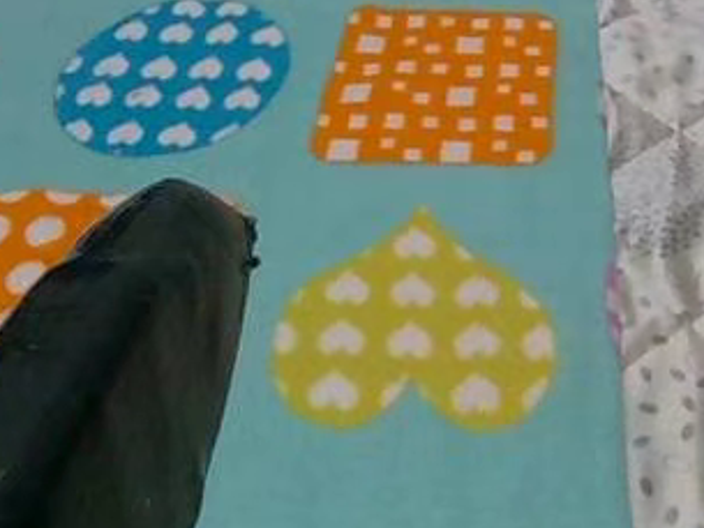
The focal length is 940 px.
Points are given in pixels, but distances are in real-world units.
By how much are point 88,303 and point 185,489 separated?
2.3cm

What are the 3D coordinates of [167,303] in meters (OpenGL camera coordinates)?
(-0.015, -0.003, -0.080)

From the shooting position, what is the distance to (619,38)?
560 millimetres

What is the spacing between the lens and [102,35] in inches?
23.61

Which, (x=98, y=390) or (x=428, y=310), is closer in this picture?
(x=98, y=390)

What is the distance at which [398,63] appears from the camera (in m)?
0.56

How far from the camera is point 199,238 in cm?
9.1

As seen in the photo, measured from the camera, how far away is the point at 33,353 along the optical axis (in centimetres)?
7.0

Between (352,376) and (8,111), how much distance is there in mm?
274

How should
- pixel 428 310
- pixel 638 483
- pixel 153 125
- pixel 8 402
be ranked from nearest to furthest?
pixel 8 402 < pixel 638 483 < pixel 428 310 < pixel 153 125

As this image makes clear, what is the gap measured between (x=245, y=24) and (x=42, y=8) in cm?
13.2

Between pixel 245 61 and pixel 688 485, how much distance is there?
352mm

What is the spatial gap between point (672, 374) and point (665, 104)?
0.592 feet

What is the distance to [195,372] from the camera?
88mm

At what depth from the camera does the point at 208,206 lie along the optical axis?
96mm

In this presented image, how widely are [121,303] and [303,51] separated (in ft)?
1.70

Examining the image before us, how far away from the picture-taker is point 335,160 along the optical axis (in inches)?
20.28

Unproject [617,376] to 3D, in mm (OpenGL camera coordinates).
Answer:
(118, -51, -413)

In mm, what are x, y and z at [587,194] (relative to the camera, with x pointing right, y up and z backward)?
(123, 36, -482)

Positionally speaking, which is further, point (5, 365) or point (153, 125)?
point (153, 125)

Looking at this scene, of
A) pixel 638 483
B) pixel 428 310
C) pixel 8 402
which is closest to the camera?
pixel 8 402

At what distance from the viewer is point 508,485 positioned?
388 mm
